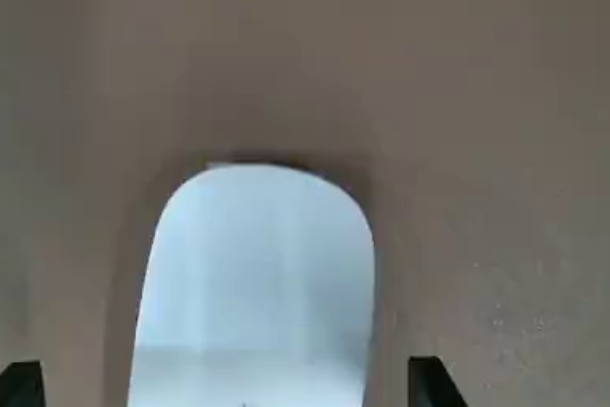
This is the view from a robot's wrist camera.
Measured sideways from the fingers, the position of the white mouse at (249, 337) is five millimetres to the right.
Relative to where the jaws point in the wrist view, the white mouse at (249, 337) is seven millimetres up.
